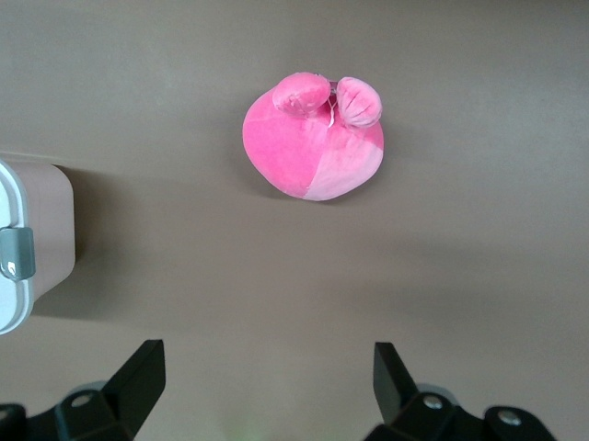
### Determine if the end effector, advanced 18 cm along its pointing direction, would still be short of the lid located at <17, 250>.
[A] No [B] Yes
[B]

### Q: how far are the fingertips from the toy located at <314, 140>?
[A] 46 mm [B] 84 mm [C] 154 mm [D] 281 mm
[D]

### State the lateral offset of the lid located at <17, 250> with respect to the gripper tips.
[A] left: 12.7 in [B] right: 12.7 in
[A]

